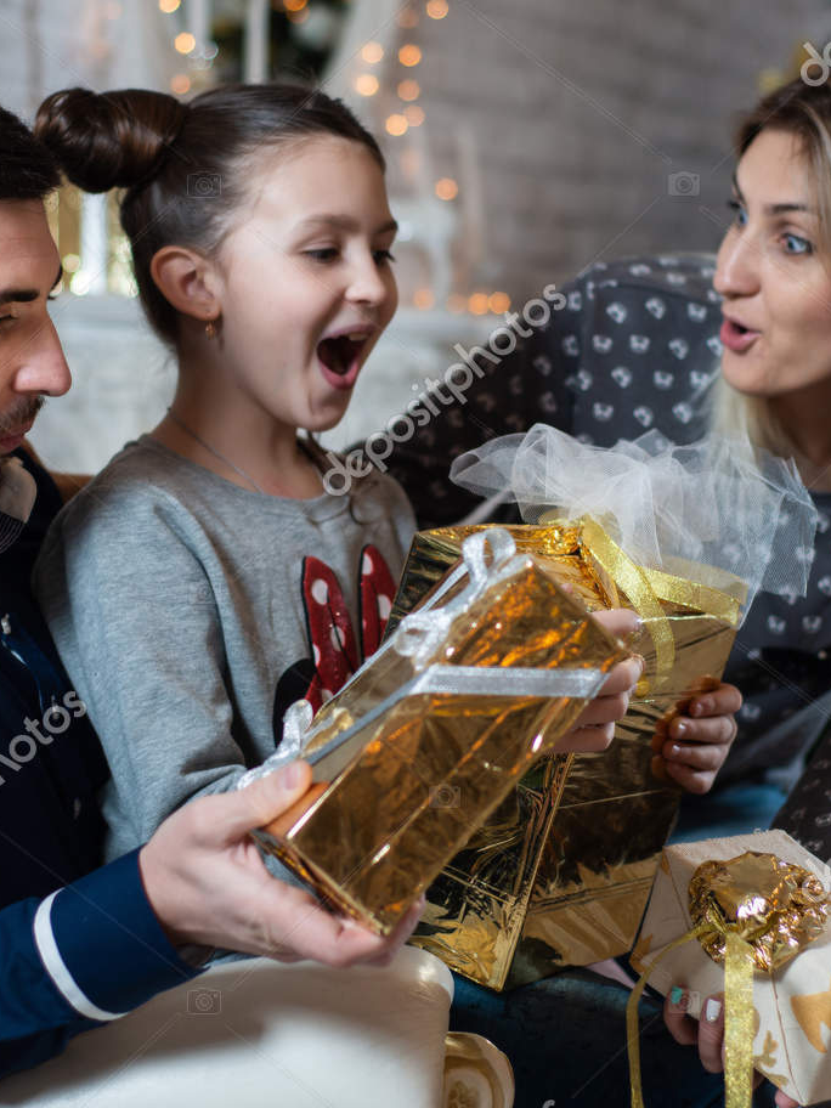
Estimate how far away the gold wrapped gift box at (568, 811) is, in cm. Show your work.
Opposite edges: (556, 521), (556, 974)
Real size ≈ 36.0 cm
Size in pixels = 974 − 521 = 453 px
Focal length ≈ 1560 px
Depth = focal length × real size ÷ size in pixels = 1560 × 36.0 ÷ 453 = 124.0 cm
